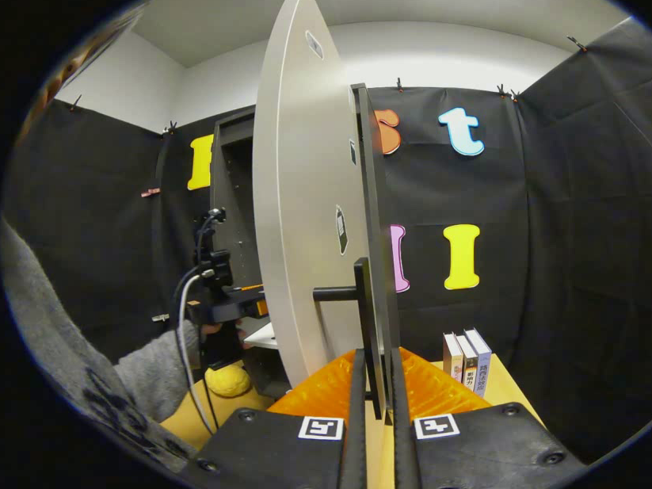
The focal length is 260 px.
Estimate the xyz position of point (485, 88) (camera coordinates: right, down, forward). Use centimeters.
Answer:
(71.8, -85.9, 81.4)

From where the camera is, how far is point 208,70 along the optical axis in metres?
1.15

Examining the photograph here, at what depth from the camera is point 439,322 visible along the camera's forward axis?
93.3cm

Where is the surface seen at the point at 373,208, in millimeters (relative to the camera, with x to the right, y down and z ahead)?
(79, -68, 414)

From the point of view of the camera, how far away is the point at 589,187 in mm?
453

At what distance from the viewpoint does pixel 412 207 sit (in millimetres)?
920

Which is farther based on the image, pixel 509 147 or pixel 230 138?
pixel 509 147

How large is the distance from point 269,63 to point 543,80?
1.12 meters

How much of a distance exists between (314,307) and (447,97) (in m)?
1.17

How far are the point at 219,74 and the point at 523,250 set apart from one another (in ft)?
6.41

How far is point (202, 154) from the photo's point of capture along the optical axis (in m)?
1.06

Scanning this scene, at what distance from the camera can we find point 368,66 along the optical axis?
950 mm

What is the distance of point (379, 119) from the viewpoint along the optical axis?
3.030 feet

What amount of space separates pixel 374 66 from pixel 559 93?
0.87 metres

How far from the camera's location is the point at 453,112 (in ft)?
2.77

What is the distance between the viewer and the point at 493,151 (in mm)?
813

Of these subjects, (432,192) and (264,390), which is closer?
(264,390)

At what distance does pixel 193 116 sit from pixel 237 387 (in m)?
1.47

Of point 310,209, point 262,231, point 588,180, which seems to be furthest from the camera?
point 588,180

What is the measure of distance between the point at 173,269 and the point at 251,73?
1239 mm

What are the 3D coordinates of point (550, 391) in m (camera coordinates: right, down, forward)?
(0.879, 0.741, 0.566)

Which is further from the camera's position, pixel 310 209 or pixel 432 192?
pixel 432 192

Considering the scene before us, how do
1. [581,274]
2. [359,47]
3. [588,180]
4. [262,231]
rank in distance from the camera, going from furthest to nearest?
[359,47], [581,274], [588,180], [262,231]
